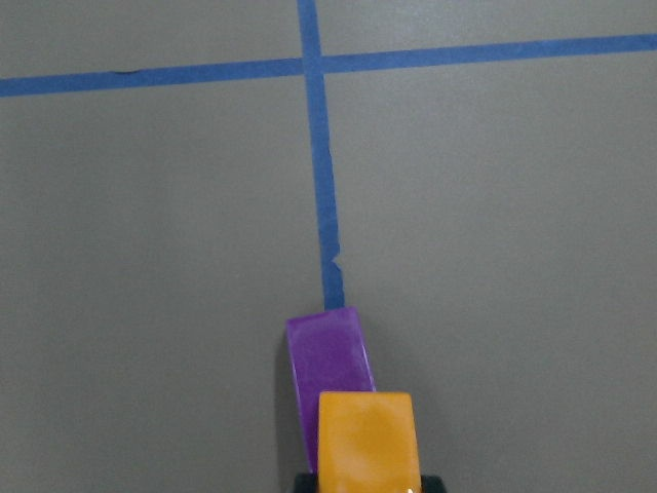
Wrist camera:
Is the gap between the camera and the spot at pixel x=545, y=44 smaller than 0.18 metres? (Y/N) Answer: N
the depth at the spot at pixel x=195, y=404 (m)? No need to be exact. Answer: 0.21 metres
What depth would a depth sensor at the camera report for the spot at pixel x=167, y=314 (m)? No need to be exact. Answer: 0.22 metres
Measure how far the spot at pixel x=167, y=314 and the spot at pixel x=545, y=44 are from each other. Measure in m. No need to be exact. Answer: 0.24 metres
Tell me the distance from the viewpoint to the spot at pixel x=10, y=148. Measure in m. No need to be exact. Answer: 0.24 metres
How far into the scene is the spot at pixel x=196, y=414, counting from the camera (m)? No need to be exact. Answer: 0.21 metres
